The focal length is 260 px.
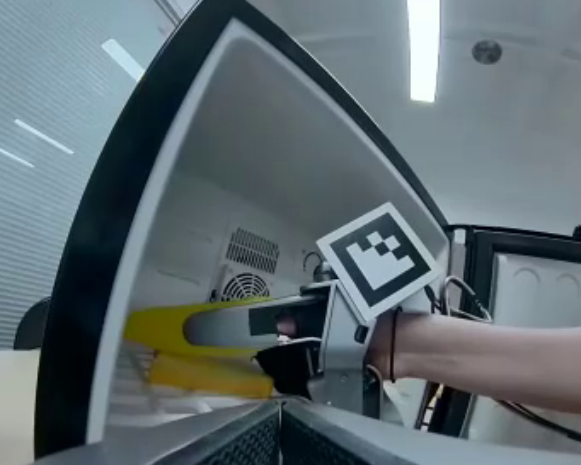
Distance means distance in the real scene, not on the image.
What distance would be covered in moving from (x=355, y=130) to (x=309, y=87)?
0.052 meters

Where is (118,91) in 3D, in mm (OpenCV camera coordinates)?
(-609, -536, 786)

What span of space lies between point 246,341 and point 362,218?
4.79 inches

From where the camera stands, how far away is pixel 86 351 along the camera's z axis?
0.074 meters

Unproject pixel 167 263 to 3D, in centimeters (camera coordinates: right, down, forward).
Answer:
(-14.8, 3.4, 28.9)

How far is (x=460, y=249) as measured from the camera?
331 millimetres

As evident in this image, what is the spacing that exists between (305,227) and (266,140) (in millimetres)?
200

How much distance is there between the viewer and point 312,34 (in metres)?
2.160

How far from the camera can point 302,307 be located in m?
0.178

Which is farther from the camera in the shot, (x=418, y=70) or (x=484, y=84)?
(x=484, y=84)

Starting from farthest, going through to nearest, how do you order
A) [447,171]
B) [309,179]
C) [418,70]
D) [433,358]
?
[447,171] > [418,70] > [309,179] > [433,358]

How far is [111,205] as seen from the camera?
3.48 inches

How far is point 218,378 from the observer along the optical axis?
18.4cm

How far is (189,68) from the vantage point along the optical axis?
11.4 centimetres

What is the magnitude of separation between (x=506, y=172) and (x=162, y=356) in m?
3.450

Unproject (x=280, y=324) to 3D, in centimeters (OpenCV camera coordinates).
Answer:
(-0.7, 6.5, 17.5)

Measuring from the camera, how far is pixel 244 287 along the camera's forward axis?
345mm

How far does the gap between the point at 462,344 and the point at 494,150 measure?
346.6 centimetres

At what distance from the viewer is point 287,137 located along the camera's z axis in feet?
0.712

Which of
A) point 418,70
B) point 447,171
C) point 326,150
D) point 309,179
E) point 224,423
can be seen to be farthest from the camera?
point 447,171

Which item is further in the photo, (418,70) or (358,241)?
(418,70)

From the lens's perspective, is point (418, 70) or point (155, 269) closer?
point (155, 269)

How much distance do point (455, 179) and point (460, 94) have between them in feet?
3.053
